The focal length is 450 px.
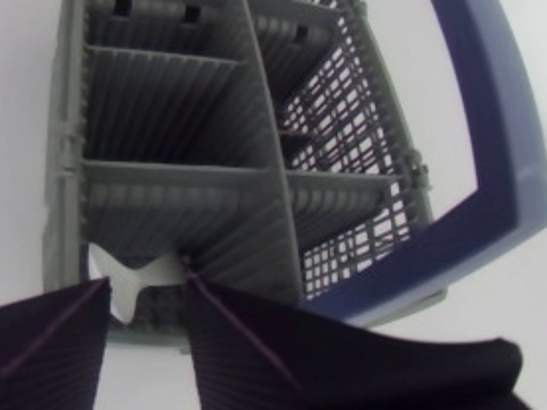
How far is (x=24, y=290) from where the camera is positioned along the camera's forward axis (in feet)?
0.682

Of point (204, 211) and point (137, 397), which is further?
point (137, 397)

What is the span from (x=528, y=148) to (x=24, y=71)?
11.08 inches

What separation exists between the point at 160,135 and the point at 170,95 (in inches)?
1.19

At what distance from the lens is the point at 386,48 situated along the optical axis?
1.422ft

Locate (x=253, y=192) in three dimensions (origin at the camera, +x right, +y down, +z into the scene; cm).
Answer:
(-0.8, -0.5, 17.4)

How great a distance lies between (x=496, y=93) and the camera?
78mm

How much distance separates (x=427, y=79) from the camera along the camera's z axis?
0.446 metres

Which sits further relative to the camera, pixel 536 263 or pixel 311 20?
pixel 536 263

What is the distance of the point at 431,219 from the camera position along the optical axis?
0.200 m

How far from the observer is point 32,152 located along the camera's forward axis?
9.25 inches

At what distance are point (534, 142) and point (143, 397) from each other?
0.217 m

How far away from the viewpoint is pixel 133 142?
0.717 ft

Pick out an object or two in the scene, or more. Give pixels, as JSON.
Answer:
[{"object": "white utensil", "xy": [137, 276]}]

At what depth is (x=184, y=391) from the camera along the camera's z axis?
0.231 meters

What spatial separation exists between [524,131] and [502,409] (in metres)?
0.055

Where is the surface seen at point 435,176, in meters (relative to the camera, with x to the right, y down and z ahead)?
(0.150, -0.023, 0.393)

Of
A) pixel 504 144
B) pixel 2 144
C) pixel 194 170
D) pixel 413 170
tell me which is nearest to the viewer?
pixel 504 144
